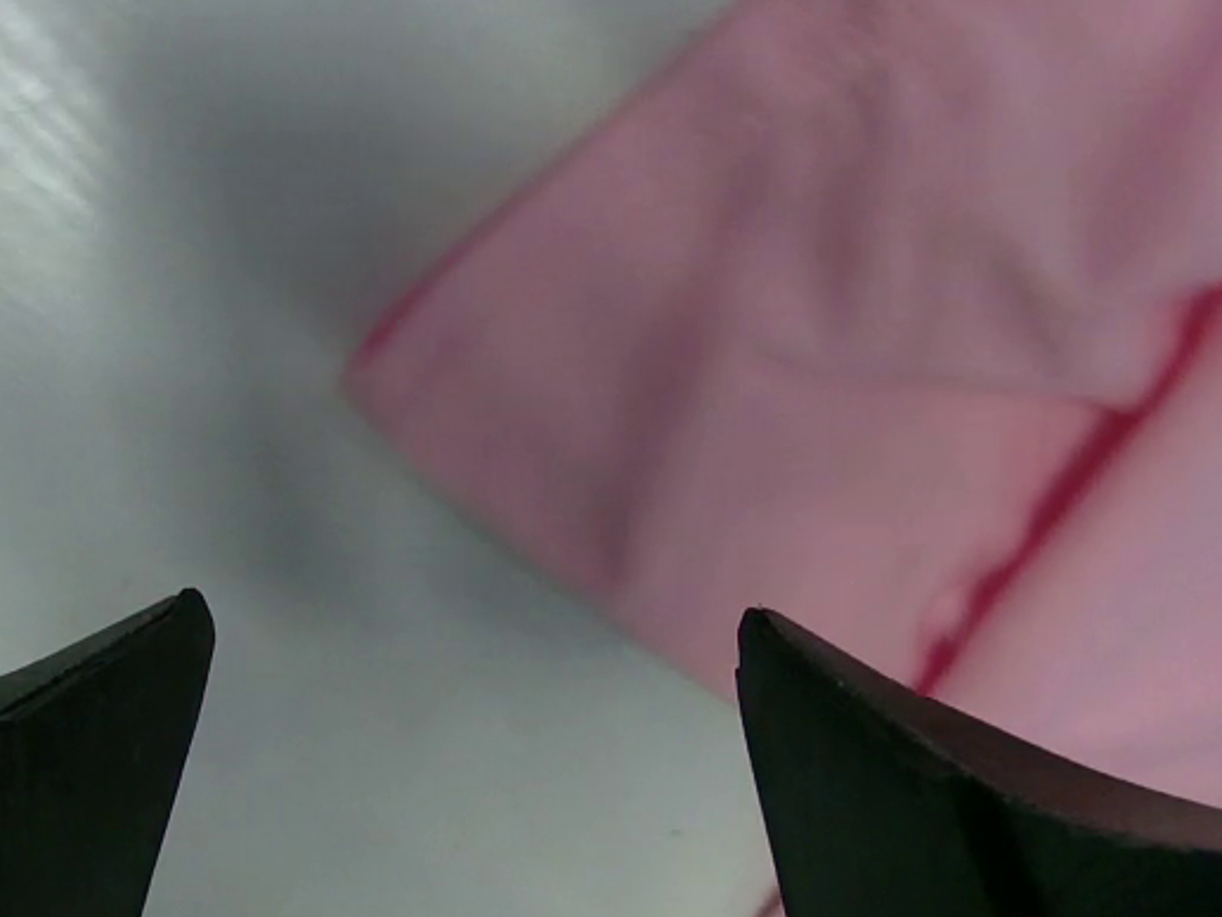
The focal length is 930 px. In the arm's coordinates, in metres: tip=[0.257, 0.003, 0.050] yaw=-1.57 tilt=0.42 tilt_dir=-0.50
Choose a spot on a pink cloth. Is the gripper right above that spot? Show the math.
Pink cloth: pixel (871, 343)
Going straight down, the gripper lands at: (433, 493)
Gap right in the image ≈ 0.090 m
Gap up in the image ≈ 0.027 m
Image right, in the arm's axes = (cos(yaw), sin(yaw)) = (cos(-1.57), sin(-1.57)) = (0.001, -1.000)
Image up, in the arm's axes = (-sin(yaw), cos(yaw)) = (1.000, 0.001)
Move = gap right × image right + gap up × image up = 0.090 × (0.001, -1.000) + 0.027 × (1.000, 0.001) = (0.027, -0.090) m
Goal = tip + move = (0.257, 0.003) + (0.027, -0.090) = (0.284, -0.087) m
Length of the move = √(0.027² + (-0.090)²) = 0.094 m
Lined up (within 0.02 m)? 0.094 ≥ 0.02, so no
